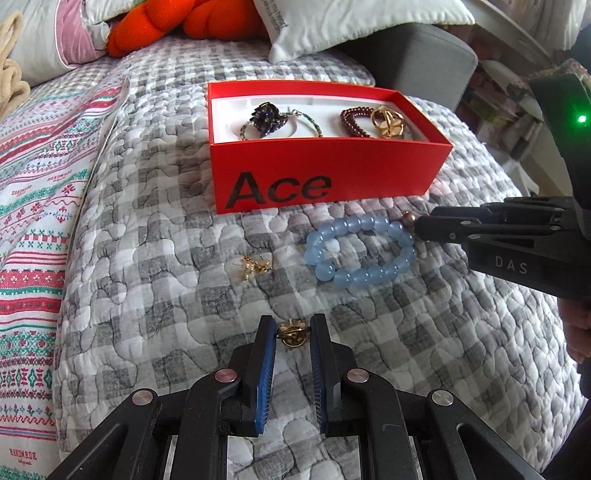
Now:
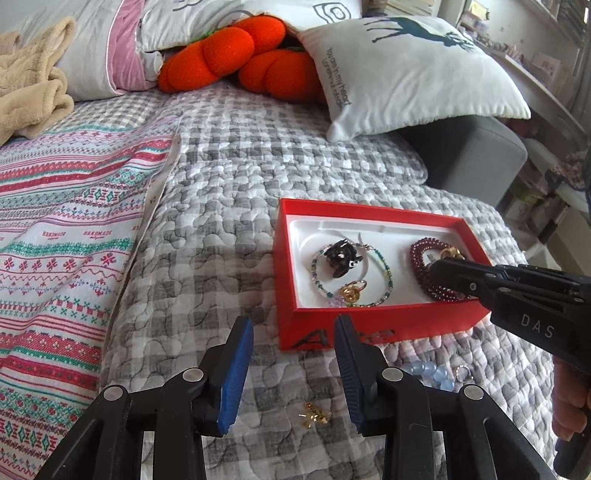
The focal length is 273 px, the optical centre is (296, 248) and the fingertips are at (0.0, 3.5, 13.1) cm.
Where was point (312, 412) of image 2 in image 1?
[250, 262]
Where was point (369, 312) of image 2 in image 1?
[291, 143]
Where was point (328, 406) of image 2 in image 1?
[268, 259]
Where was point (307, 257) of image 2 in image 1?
[236, 127]
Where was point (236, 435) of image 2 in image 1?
[173, 297]
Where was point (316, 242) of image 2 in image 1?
[244, 116]
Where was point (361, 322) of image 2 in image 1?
[285, 161]
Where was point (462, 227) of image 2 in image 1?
[400, 100]
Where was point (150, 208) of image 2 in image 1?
[103, 140]
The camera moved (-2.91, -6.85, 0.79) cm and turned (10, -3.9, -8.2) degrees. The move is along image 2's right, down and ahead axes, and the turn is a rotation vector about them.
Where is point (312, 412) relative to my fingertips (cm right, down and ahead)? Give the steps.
Same point in image 1: (250, 262)
Lens distortion: too large to triangulate
Estimated depth ≈ 15.0 cm
Right of the camera ≈ 1.0 cm
Down from the camera ≈ 10.3 cm
Offset = (right, down, depth) − fingertips = (1.0, 10.3, 15.0) − (0.0, 3.5, 13.1) = (1.0, 6.8, 1.9) cm
Between the fingers? no
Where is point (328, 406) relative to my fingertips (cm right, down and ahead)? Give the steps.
Same point in image 1: (268, 259)
Lens distortion: too large to triangulate
Estimated depth ≈ 15.5 cm
Right of the camera ≈ 2.1 cm
Down from the camera ≈ 10.2 cm
Offset = (right, down, depth) − fingertips = (2.1, 10.2, 15.5) − (0.0, 3.5, 13.1) = (2.1, 6.7, 2.4) cm
Between the fingers? no
